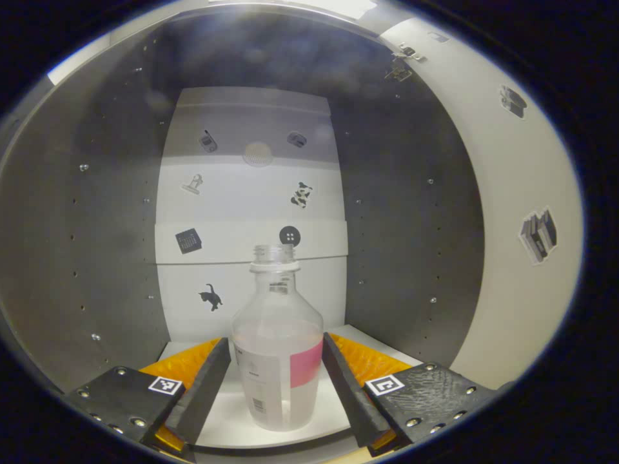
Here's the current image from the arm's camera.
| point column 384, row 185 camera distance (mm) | 315 |
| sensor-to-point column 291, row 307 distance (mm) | 113 |
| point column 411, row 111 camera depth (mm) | 224 |
